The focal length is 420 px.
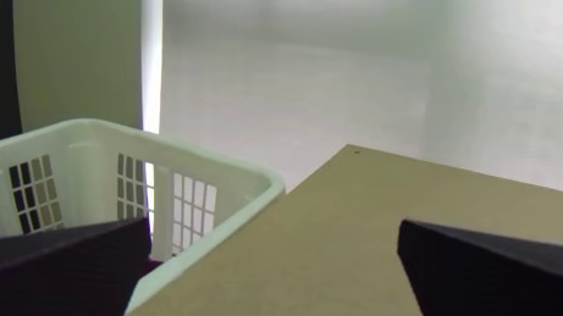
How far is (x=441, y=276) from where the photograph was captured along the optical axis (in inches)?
3.46

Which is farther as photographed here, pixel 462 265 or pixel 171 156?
pixel 171 156

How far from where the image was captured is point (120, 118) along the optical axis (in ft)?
2.870

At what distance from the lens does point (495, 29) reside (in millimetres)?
526

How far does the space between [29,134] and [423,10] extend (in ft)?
2.059

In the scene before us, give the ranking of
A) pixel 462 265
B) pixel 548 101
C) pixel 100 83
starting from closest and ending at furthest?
pixel 462 265 < pixel 548 101 < pixel 100 83

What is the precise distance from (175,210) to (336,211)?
0.961 feet

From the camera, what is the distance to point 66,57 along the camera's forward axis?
0.899 meters

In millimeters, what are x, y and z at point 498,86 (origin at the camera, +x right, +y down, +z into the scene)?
(318, -100, 550)

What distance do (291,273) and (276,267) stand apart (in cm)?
1.4

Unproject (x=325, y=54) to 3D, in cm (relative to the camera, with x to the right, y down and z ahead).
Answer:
(6.9, -16.1, 64.2)

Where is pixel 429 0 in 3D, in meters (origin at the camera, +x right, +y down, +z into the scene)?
(0.215, -0.224, 0.551)

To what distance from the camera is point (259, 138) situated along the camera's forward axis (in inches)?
29.18

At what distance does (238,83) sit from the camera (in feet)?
2.373

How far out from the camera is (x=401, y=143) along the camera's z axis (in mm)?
642

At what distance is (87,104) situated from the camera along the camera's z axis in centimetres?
91.3

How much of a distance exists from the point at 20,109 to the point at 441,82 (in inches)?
43.70

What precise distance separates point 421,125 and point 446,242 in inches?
22.26

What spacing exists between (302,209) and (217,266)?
12.7 cm

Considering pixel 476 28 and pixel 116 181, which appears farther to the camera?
pixel 116 181

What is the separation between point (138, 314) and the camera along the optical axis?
0.270m

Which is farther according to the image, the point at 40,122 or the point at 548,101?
the point at 40,122

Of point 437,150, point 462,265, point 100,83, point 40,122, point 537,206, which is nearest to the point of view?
point 462,265
